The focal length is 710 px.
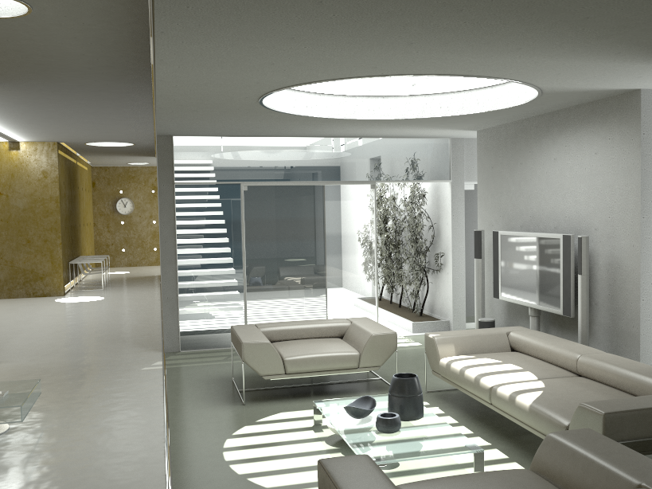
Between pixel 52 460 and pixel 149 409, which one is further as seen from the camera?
pixel 149 409

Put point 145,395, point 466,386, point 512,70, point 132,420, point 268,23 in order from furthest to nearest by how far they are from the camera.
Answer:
point 145,395
point 132,420
point 466,386
point 512,70
point 268,23

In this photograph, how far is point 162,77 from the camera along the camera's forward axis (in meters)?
5.05

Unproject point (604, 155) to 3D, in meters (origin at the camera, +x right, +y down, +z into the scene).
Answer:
(2.52, -0.80, 6.31)

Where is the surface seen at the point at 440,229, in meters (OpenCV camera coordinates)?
(1.65, -0.21, 10.11)

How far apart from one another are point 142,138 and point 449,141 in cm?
759

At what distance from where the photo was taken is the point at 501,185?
8246 mm

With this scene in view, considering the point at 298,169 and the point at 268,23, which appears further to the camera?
the point at 298,169

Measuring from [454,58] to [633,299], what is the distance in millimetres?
2859

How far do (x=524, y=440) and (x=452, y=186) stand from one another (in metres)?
5.04

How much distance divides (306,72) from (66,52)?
10.3 ft

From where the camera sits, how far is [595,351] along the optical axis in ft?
18.1

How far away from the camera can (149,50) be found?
685cm

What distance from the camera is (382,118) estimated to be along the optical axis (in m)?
7.47

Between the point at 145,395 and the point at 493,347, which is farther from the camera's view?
the point at 145,395

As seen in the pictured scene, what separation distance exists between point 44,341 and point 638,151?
8.00 m

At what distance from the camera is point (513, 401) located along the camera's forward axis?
491 centimetres

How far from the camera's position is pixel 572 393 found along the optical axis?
4.85m

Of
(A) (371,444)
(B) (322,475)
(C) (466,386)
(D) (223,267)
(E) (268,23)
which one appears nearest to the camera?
(B) (322,475)

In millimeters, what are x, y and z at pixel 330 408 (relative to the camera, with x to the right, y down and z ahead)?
(38, 1276, 5502)

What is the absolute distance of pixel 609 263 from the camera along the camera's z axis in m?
6.29

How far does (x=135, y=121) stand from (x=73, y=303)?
13.9 ft

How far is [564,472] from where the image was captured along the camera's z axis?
10.9ft
